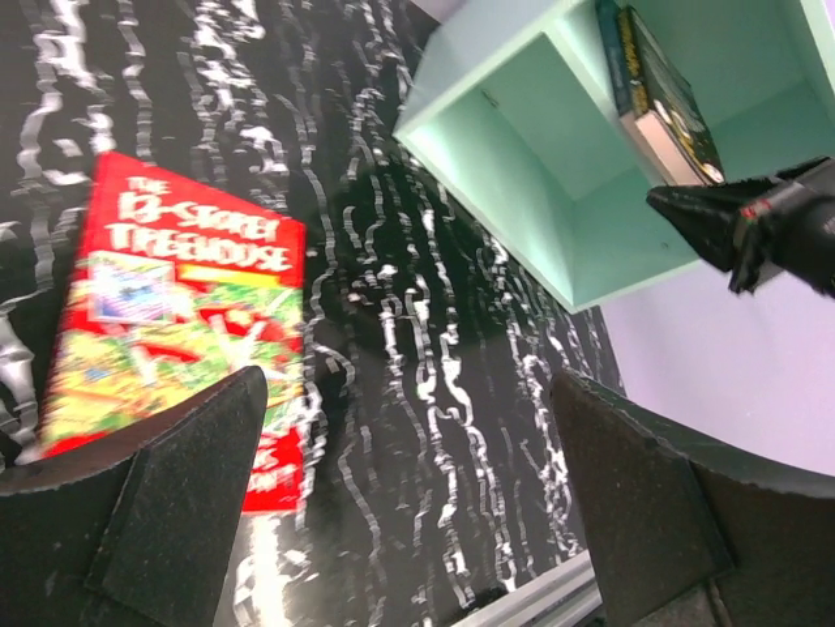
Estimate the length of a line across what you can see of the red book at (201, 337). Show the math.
Real size ~ 13.1 cm
Endpoints: (66, 307), (301, 359)
Size in the image = sqrt((301 - 66)**2 + (359 - 307)**2) = 241 px
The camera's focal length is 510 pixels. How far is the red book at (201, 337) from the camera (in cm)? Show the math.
Depth = focal length * real size / size in the image = 510 * 13.1 / 241 = 27.7 cm
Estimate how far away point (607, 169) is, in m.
0.762
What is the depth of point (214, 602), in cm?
11.1
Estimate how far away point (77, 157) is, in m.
0.289
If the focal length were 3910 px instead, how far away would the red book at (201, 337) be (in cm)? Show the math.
Depth = focal length * real size / size in the image = 3910 * 13.1 / 241 = 212.5 cm
